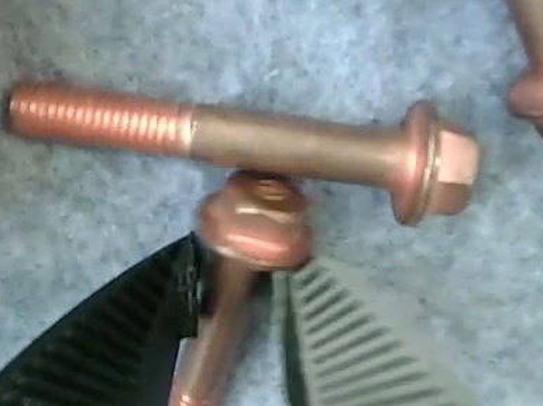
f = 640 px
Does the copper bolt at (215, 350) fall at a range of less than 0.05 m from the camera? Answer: no
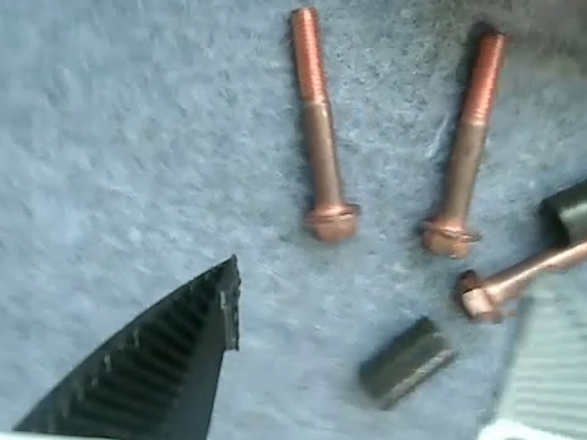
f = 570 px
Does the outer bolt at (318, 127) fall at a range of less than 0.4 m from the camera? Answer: yes
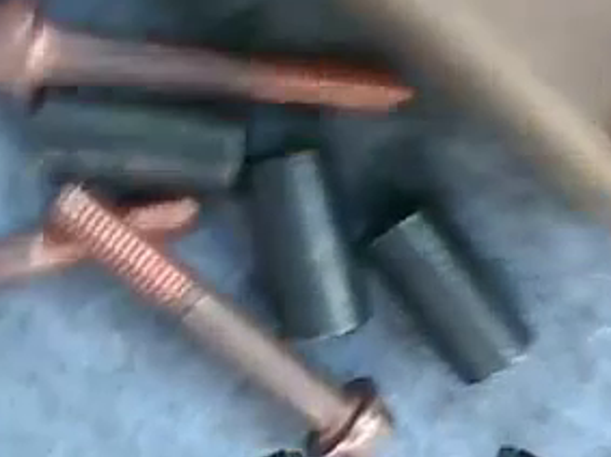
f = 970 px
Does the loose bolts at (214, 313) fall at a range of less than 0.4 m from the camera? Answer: yes
